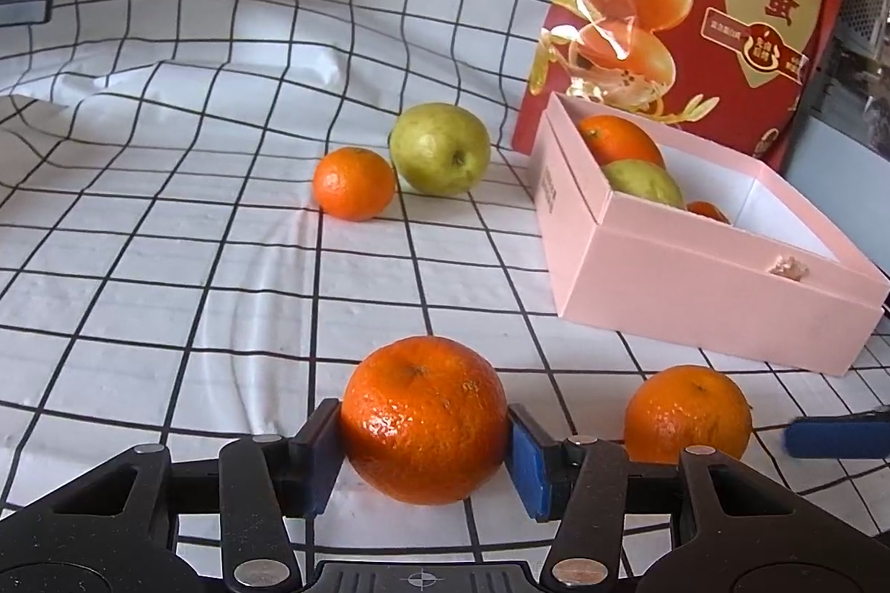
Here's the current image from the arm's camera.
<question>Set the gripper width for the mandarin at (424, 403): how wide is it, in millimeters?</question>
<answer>41 millimetres</answer>
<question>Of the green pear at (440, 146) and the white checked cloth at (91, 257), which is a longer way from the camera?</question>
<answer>the green pear</answer>
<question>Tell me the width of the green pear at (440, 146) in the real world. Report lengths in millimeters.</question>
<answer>60 millimetres</answer>
